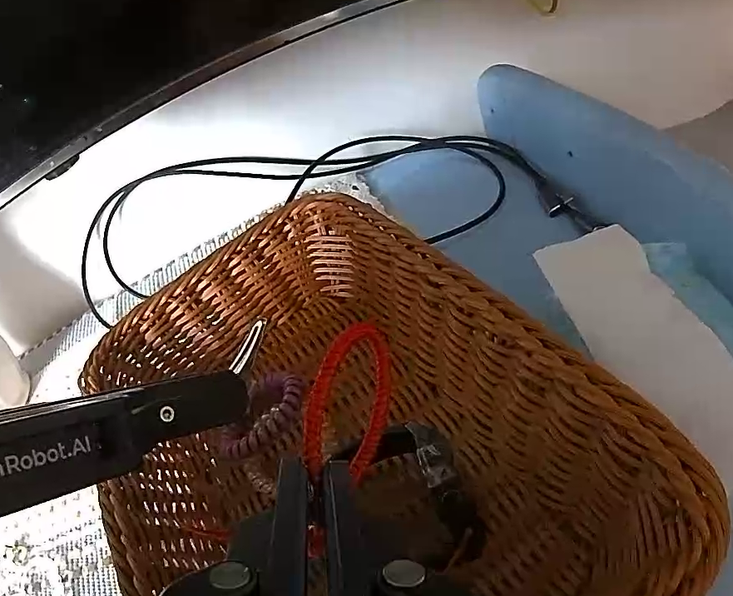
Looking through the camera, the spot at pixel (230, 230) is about 44.7 centimeters away.
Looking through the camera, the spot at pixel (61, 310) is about 42.6 centimeters away.
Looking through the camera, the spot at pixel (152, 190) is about 40.5 centimeters away.
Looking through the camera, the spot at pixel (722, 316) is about 20.1 centimeters away.
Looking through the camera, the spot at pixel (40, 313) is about 41.7 centimeters away.
